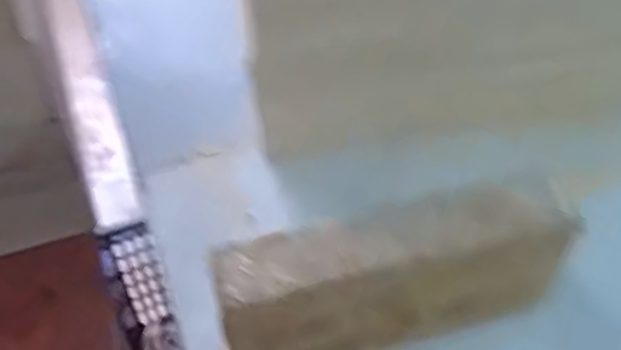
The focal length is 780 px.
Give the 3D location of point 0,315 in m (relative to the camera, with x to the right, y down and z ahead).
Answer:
(-0.316, 0.143, 0.794)

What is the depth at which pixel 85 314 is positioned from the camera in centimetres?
81.8

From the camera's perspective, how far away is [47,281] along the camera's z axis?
0.812m

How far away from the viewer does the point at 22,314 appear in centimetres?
80.0

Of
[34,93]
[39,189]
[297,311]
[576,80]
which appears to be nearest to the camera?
[297,311]

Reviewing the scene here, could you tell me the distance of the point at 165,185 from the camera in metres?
0.589

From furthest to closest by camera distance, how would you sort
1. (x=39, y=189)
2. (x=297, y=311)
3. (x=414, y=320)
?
(x=39, y=189), (x=414, y=320), (x=297, y=311)

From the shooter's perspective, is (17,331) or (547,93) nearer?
(547,93)

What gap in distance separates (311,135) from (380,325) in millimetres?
179

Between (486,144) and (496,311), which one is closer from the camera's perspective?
(496,311)

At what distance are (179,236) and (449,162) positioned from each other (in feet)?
0.730

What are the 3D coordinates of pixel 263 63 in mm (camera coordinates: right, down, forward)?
(-32, -76, 537)

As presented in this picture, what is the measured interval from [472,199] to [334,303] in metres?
0.098

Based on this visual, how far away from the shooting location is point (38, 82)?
2.307 feet

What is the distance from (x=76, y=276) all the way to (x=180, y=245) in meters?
0.280

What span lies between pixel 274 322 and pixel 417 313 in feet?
0.308

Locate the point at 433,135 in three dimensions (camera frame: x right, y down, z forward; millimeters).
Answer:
(99, -32, 628)

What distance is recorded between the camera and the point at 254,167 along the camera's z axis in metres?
0.591

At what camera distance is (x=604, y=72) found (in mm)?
622

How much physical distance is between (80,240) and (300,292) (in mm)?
478

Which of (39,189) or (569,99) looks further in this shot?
(39,189)

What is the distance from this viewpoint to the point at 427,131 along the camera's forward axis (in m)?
0.627

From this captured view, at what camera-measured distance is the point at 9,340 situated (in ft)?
2.605
